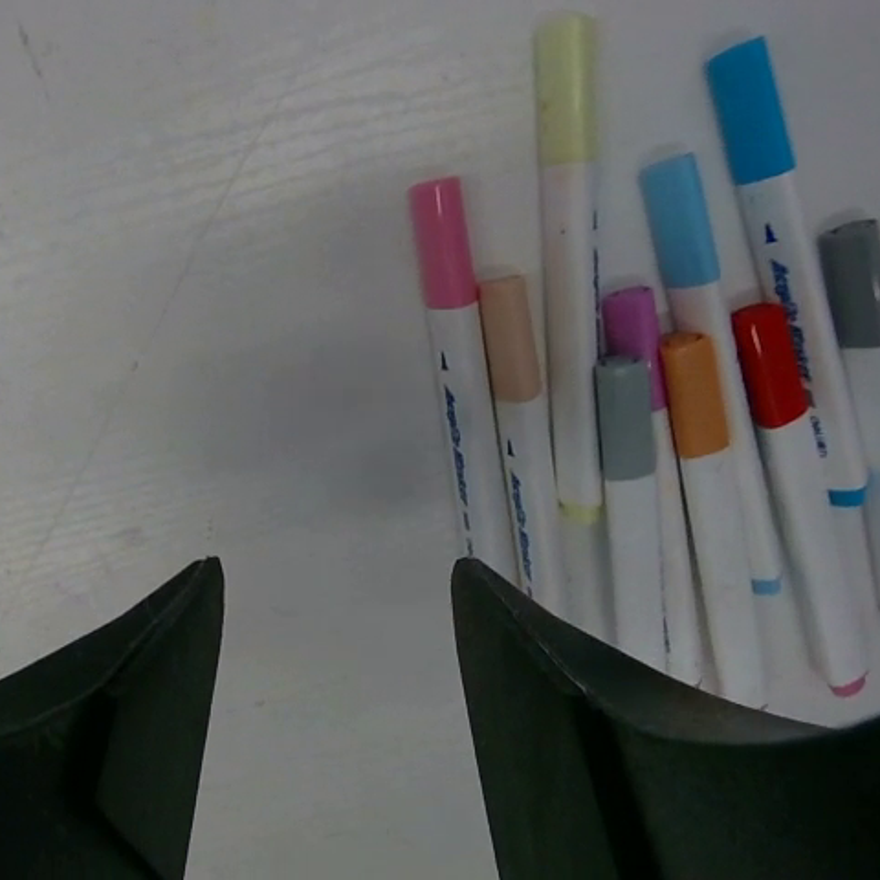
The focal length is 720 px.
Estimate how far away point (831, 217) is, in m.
0.177
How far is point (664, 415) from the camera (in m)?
0.188
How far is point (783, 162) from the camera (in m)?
0.168
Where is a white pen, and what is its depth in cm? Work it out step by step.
Location: (831, 618)
Endpoints: (778, 506), (826, 494)
Size in the image = √((826 - 778)² + (506 - 494)²) = 49 px
True size ≈ 1.3 cm
Distance = focal length × true size / size in the image = 720 × 1.3 / 49 = 19.1 cm
